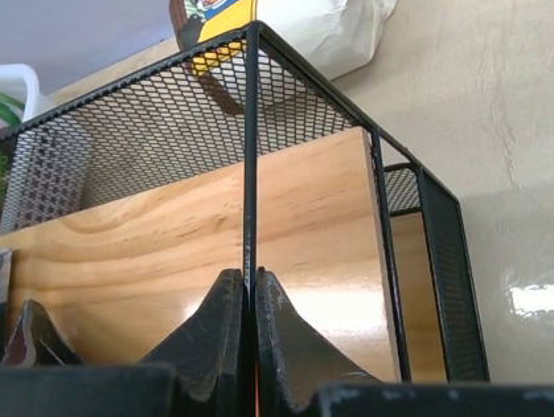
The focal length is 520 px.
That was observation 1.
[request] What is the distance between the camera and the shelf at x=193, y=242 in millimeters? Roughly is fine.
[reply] 242 mm.
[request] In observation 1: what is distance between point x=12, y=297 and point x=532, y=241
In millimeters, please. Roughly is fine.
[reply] 318 mm.
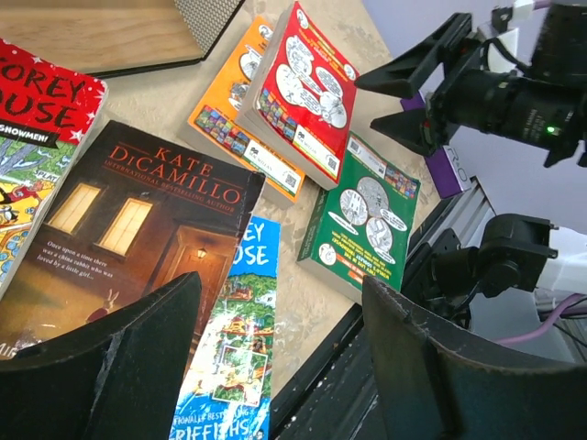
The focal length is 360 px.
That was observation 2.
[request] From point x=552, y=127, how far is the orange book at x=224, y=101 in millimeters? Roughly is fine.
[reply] 298 mm.
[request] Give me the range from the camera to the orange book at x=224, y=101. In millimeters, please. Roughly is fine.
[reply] 344 mm.
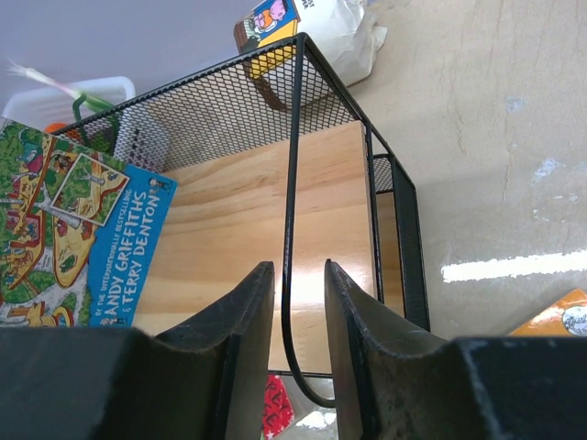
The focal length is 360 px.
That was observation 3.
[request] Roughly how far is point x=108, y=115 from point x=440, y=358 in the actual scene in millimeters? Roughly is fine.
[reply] 238 mm.
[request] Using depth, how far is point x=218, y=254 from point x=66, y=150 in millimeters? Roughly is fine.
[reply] 114 mm.
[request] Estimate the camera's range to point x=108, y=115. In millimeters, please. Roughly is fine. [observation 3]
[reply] 217 mm.
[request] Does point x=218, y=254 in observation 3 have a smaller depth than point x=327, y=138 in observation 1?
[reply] No.
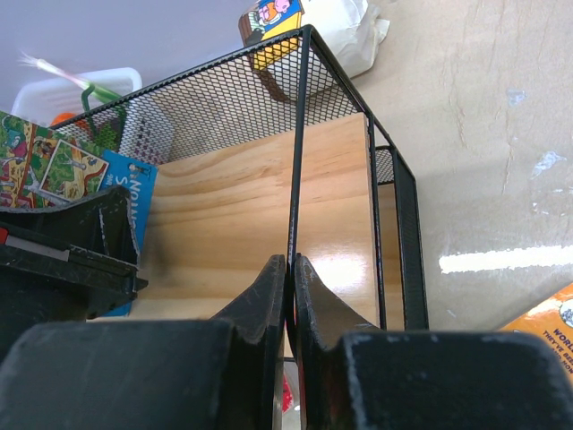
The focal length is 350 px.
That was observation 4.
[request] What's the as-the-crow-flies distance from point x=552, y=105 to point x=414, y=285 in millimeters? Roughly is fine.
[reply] 210 mm.
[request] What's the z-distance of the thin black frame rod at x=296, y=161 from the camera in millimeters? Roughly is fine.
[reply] 142 mm.
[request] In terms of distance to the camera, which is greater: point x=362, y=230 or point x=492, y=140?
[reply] Point x=492, y=140.
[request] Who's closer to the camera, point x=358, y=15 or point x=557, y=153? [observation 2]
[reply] Point x=557, y=153.
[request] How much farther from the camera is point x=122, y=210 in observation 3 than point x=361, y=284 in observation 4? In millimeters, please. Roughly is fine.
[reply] 54 mm.
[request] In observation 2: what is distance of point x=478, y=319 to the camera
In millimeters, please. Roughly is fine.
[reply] 566 mm.
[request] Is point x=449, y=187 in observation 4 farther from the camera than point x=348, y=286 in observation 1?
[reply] Yes.
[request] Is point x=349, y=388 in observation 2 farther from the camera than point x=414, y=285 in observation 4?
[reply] Yes.
